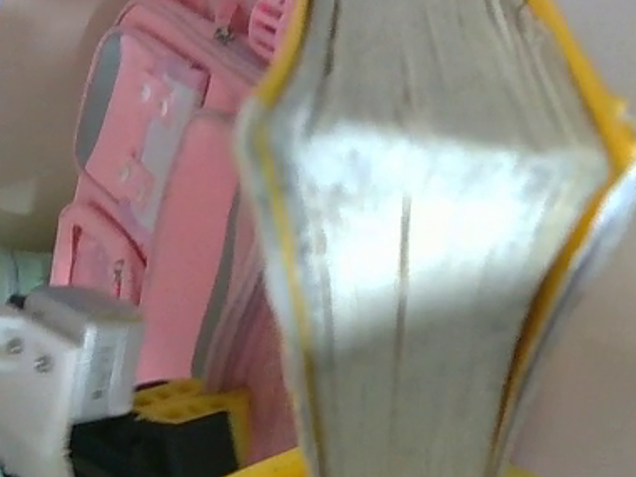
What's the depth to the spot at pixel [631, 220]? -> 247 mm
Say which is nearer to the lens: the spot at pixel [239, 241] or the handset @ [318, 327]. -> not found
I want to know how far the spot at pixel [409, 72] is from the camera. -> 50 mm
